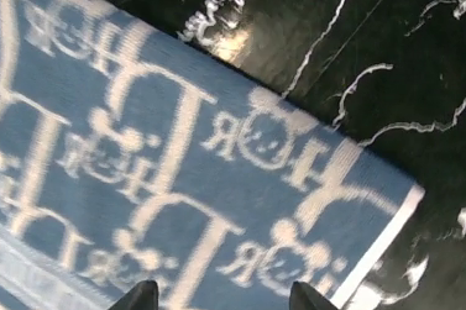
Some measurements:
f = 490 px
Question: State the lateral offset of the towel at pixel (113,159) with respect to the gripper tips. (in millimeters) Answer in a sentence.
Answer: With respect to the gripper tips, the lateral displacement of the towel at pixel (113,159) is 60 millimeters left.

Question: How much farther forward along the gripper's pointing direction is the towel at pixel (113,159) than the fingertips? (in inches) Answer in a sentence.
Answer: The remaining forward travel before the fingers are even with the towel at pixel (113,159) is 4 inches.

